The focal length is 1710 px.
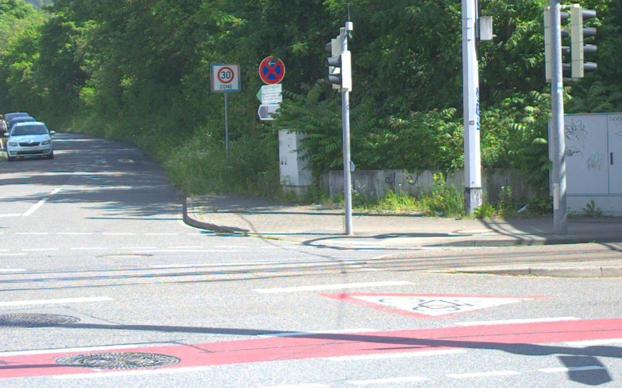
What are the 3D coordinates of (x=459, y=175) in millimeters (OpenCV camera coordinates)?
(2685, -338, 30913)

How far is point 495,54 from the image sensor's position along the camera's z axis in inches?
1254

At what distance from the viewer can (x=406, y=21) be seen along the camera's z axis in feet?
104

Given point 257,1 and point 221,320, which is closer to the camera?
point 221,320

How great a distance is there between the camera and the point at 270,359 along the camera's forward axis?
12044 mm

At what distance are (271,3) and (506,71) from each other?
5991 millimetres

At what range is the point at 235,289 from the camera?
1618cm

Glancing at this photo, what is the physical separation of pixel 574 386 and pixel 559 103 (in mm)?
19415

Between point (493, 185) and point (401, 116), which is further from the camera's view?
point (401, 116)

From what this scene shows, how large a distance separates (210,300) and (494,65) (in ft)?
56.6

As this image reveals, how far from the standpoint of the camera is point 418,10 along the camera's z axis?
102 ft

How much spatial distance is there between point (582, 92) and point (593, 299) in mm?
14596

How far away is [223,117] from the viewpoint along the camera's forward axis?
55.1 meters

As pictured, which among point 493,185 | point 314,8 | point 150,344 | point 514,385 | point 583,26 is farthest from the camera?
point 314,8

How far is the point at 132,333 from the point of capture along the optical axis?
43.7 ft

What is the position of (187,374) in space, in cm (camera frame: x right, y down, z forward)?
(-82, 120, 1140)

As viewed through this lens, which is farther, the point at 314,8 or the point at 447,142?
the point at 314,8

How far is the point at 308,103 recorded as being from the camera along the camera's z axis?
33798 mm

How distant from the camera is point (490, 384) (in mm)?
11081

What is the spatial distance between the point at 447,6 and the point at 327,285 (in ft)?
49.3

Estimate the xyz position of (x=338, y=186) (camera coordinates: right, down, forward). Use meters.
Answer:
(0.52, -0.14, 32.45)

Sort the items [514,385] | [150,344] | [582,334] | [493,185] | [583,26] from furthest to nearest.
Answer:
[583,26], [493,185], [582,334], [150,344], [514,385]

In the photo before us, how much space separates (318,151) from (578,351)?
19960 millimetres
